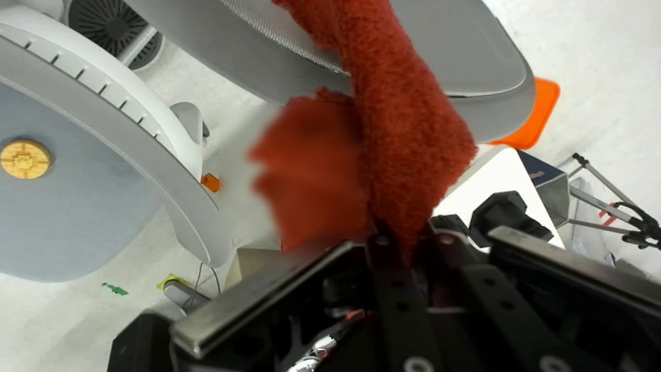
Which object, the cloth near (397, 119) or the wooden disc near (24, 159), has more distance to the camera? The more distant is the wooden disc.
What is the distance between the cloth near (397, 119) and the wooden disc near (24, 159), measured point to point? It comes to 801 mm.
Let me check the distance from the spot at pixel (519, 181) to the spot at pixel (600, 191). ~1208 mm
Find the depth of the spot at pixel (47, 93). It's 309 mm away.
